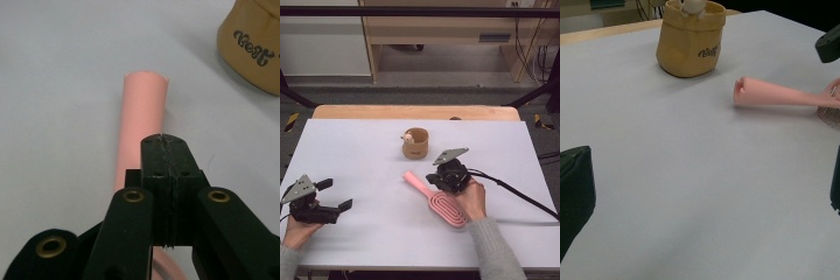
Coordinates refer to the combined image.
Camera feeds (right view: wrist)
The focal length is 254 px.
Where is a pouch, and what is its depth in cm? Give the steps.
Pixel: (690, 40)
Opposite edges: (661, 32), (720, 43)
Apparent size = sqrt((720 - 661)^2 + (43 - 32)^2) = 60 px
Physical size ≈ 7.5 cm
Depth = focal length * physical size / apparent size = 254 * 7.5 / 60 = 31.8 cm
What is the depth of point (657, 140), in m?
0.23
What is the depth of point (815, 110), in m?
0.30
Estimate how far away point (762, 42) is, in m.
0.46
